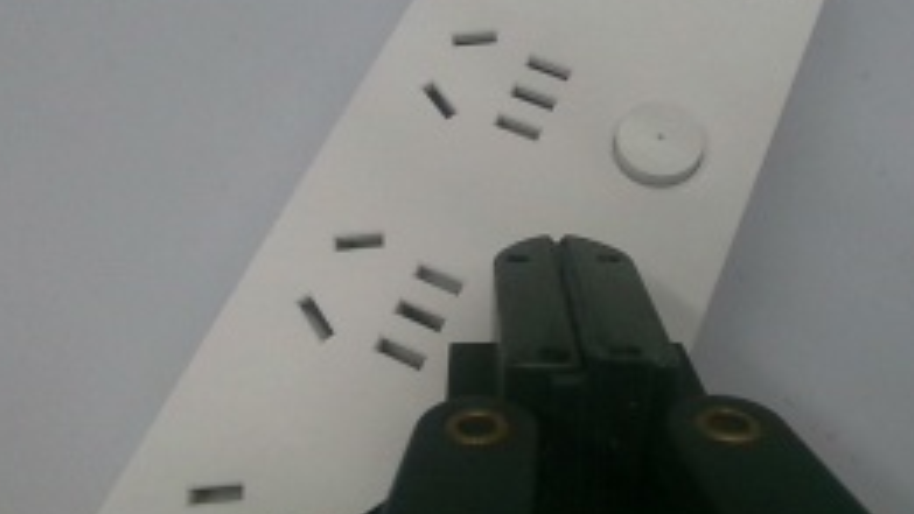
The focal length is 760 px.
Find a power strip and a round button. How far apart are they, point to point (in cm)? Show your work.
Power strip: pixel (471, 187), depth: about 12.1 cm
Round button: pixel (656, 145), depth: about 12.1 cm
Difference across the image: about 3.0 cm
Depth difference = 12.1 - 12.1 = 0.0 cm
Straight-line distance = sqrt(difference across the image^2 + depth difference^2) = sqrt(3.0^2 + 0.0^2) = 3.0 cm
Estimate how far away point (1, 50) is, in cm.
17.4
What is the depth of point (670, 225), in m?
0.117
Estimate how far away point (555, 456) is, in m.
0.073
